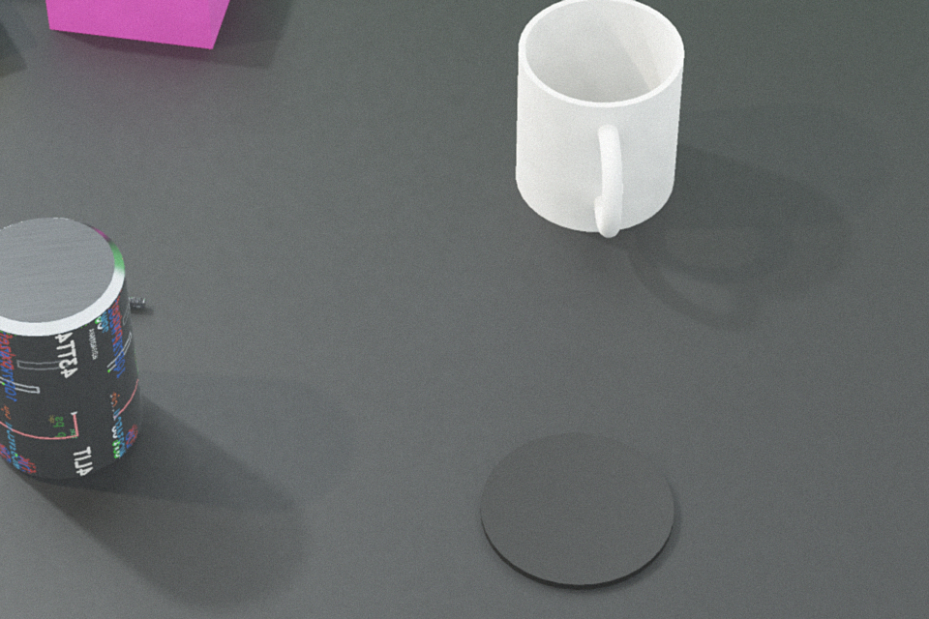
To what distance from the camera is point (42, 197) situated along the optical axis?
146.7cm

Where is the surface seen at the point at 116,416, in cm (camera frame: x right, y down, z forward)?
(-16.3, 5.0, 132.2)

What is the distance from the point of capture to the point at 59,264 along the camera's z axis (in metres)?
1.28

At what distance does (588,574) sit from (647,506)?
50mm

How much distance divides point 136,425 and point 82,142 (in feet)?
0.69

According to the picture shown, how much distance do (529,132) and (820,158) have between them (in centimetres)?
16.7

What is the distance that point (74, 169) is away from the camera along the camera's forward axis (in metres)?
1.48

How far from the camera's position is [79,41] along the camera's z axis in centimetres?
154.9

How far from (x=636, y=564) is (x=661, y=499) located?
1.60 inches

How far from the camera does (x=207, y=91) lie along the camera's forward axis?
1.52 m

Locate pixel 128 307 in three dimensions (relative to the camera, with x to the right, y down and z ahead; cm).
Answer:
(-15.5, -0.1, 129.9)

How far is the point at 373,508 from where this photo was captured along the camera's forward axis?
52.31 inches

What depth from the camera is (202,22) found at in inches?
60.29

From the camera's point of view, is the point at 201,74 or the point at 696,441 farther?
the point at 201,74

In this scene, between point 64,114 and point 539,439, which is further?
point 64,114

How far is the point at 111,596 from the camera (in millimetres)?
1294

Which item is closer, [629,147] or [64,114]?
[629,147]
